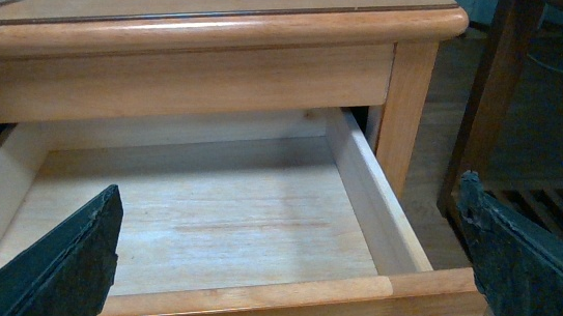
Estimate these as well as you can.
As the gripper's camera sees it, which way, up or down, to aim at the drawer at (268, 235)?
Head down to aim at the drawer.
how far till the fingertips are even with the drawer
A rough figure will do.
0.19 meters in the pointing direction.
